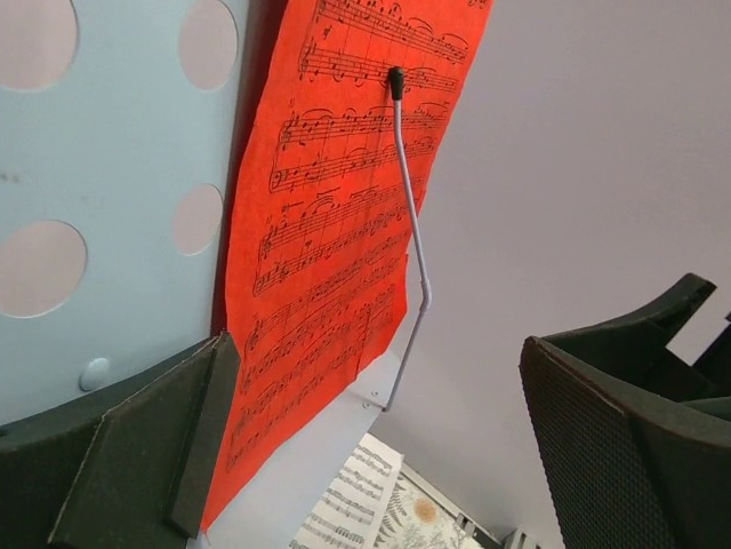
Of point column 656, row 445 and point column 158, row 367, the one in front from the camera's view is point column 656, row 445.
From the lens, point column 283, row 293 is about 19 centimetres away.
The photo places point column 351, row 82 at a depth of 17 centimetres.
From where the picture was taken, point column 147, row 445 is about 10 centimetres away.
Point column 498, row 168 sits deeper in the scene than point column 81, row 262, by 59 centimetres.
A string stretched from point column 158, row 367 to point column 147, row 445 would measure 2 centimetres.
